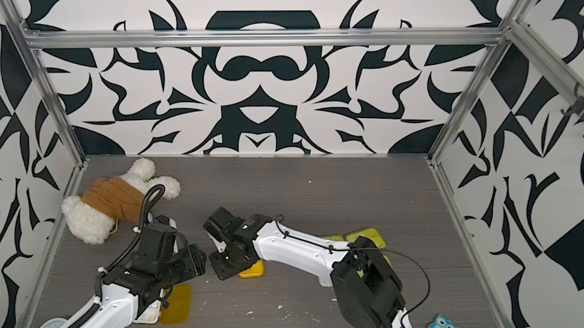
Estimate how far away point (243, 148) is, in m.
1.261
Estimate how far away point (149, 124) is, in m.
1.178
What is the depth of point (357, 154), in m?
1.280
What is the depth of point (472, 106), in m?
1.094
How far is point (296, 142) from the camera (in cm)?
124.2
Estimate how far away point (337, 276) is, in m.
0.556
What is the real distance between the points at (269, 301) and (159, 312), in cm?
26.8
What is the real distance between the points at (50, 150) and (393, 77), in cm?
101.6
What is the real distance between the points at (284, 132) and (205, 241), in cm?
44.4
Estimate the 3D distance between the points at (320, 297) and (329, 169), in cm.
49.1
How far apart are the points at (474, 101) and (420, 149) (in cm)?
22.8
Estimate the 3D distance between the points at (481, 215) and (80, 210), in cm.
109.5
